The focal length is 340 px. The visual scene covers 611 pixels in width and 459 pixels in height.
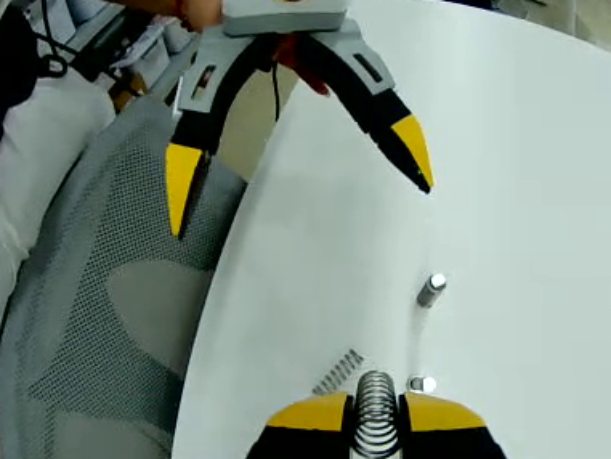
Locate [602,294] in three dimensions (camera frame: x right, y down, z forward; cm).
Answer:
(31.6, 7.2, 25.7)

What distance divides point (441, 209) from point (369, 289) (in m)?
0.117

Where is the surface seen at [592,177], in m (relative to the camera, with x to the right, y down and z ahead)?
(0.369, -0.073, 0.320)

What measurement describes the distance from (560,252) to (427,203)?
0.162m

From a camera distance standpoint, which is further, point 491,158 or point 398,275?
point 491,158

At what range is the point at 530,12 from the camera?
5.794ft

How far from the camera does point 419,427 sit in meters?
0.079

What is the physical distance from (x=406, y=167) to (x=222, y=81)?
0.127m

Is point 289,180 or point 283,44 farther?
point 289,180

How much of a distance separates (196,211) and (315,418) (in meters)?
0.313

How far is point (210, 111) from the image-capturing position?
0.179m

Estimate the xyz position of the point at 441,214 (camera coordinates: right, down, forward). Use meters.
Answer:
(0.142, -0.017, 0.333)

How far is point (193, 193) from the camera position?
0.179 meters

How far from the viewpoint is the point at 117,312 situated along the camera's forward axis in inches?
11.82

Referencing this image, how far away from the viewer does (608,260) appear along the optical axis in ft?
0.888

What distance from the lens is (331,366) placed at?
0.285 metres

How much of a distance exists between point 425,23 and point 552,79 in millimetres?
248

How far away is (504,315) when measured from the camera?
10.81 inches

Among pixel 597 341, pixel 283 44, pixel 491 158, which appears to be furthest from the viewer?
pixel 491 158

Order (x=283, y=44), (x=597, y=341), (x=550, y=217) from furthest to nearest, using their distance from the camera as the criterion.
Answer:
(x=550, y=217) → (x=597, y=341) → (x=283, y=44)

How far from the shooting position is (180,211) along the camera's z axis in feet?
0.562

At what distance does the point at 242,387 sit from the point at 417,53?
513mm

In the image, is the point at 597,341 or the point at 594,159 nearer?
the point at 597,341
